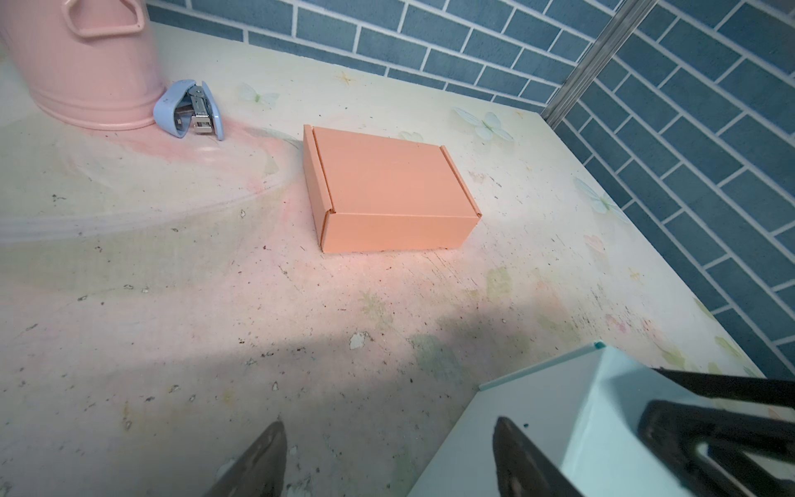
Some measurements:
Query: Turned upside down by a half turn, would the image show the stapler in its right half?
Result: yes
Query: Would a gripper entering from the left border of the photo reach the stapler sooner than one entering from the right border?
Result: yes
